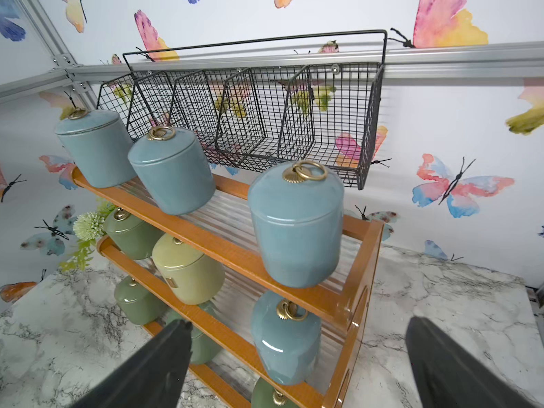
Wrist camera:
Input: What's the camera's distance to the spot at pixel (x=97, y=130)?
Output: 13in or so.
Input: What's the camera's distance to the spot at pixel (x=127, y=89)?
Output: 26in or so.
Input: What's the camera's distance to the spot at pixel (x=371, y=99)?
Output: 11in or so.
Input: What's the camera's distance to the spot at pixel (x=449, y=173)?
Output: 15in or so.
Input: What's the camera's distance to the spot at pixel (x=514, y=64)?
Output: 10in or so.
